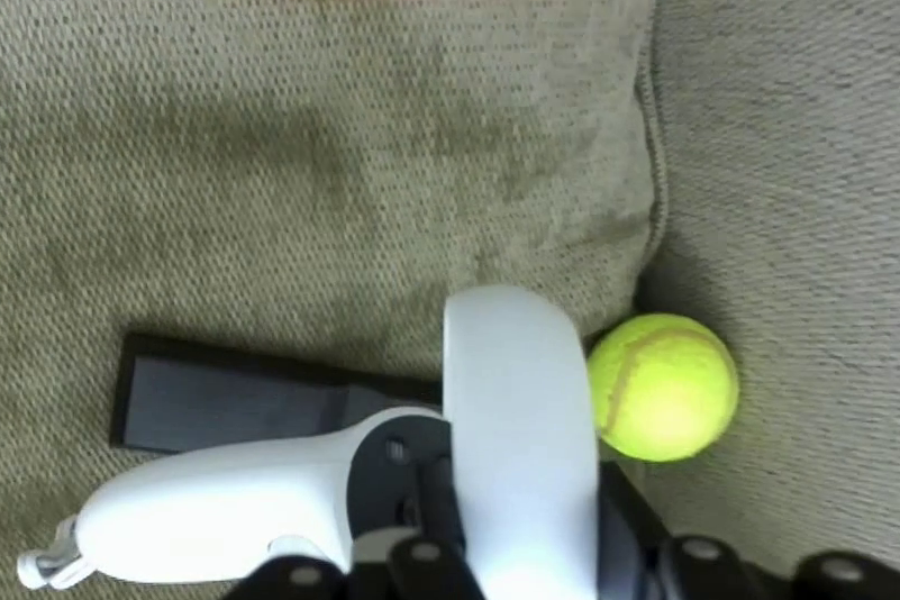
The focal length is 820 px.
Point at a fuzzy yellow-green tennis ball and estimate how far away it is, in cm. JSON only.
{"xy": [660, 365], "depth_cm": 32.5}
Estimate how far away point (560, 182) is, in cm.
33.2
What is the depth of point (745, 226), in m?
0.318
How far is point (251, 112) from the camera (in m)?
0.285
